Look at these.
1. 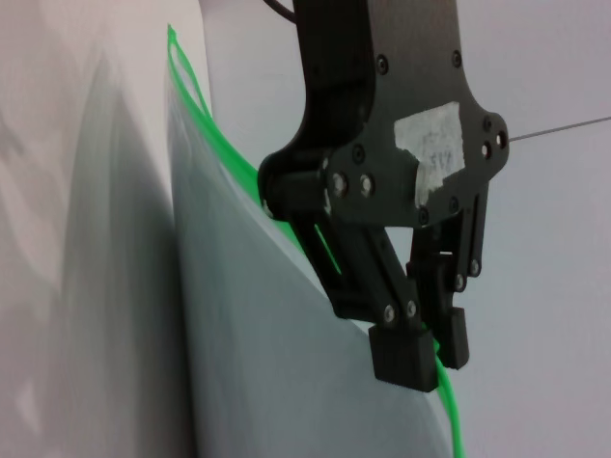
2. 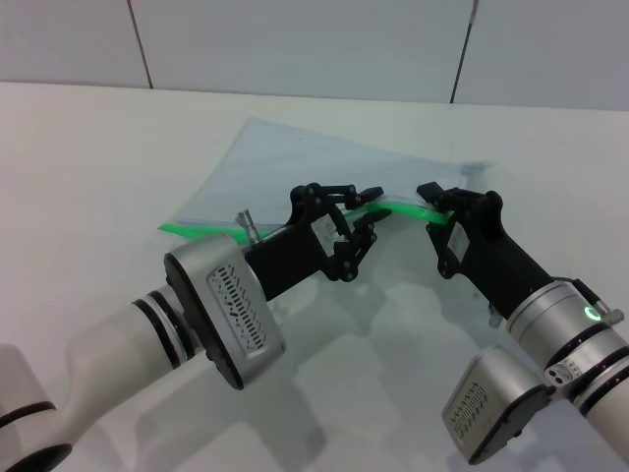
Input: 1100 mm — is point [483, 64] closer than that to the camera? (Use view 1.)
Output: Yep.
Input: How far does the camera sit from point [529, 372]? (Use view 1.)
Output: 433 mm.
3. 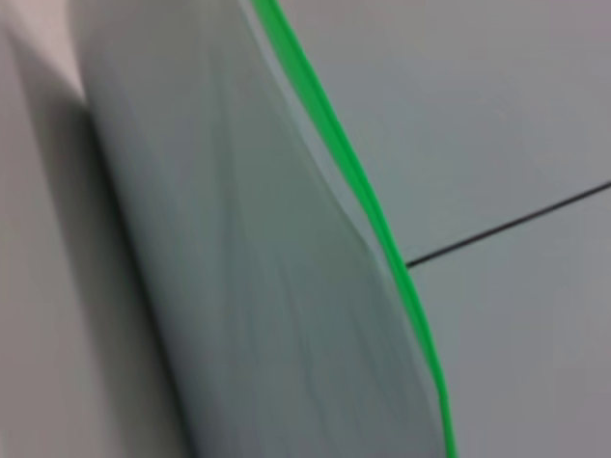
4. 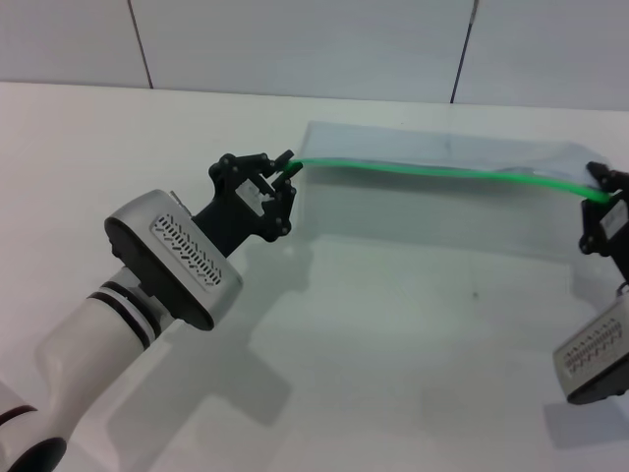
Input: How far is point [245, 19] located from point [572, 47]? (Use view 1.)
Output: 353 mm.
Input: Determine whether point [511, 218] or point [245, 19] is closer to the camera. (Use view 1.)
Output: Point [511, 218].
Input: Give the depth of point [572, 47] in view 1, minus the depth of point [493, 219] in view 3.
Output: 171 mm.
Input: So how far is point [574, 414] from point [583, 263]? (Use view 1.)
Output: 121 mm.
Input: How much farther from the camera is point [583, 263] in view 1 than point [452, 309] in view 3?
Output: 77 mm.
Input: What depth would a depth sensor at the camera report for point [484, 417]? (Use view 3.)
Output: 378 mm.
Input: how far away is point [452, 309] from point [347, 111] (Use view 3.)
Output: 159 mm.
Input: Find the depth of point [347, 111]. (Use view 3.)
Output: 427 mm.
